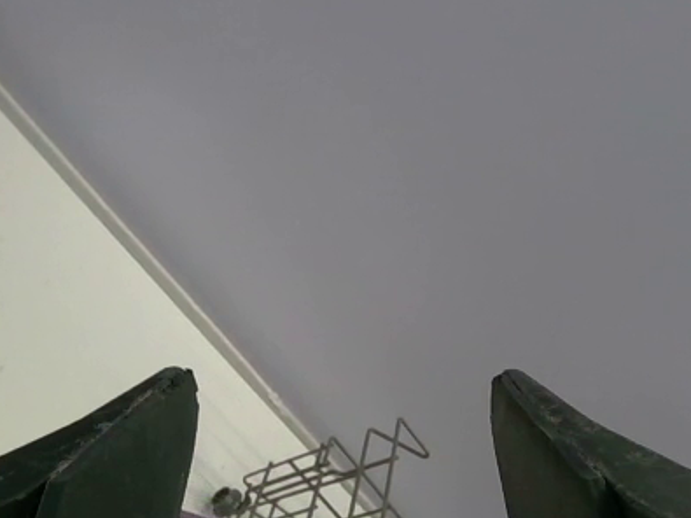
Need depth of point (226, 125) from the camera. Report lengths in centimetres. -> 74.6 cm.
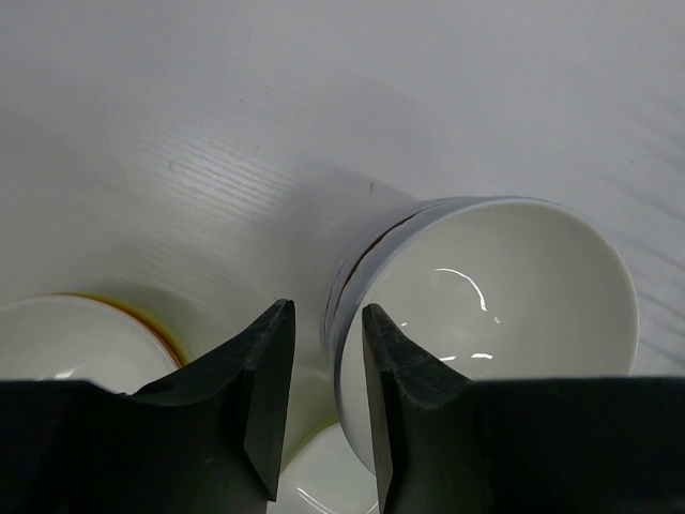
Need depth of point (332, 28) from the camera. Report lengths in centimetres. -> 23.5 cm.
